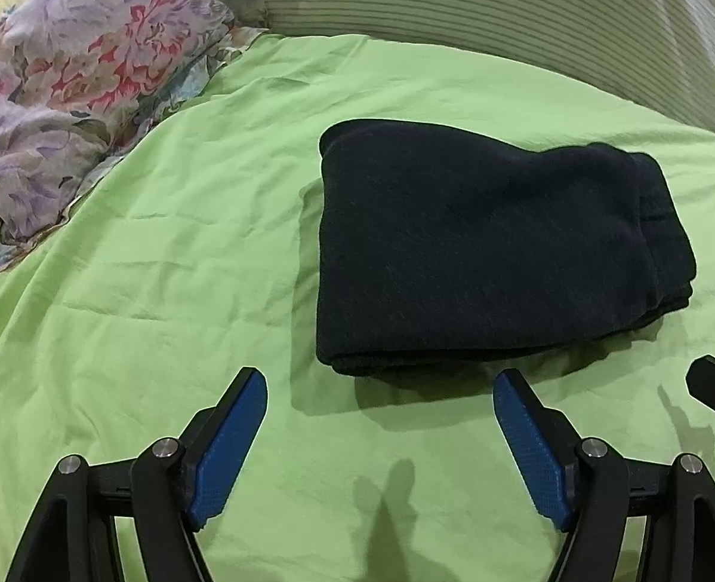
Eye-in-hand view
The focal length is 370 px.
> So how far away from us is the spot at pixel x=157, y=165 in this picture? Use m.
Around 0.274 m.
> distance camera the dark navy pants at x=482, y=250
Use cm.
Around 16.9 cm.
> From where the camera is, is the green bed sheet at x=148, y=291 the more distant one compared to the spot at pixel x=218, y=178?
No.
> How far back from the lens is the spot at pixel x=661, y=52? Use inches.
Approximately 10.4 in.
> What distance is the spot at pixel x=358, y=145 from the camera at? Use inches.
The spot at pixel x=358, y=145 sits about 7.7 in away.
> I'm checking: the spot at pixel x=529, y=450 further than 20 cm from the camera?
No.
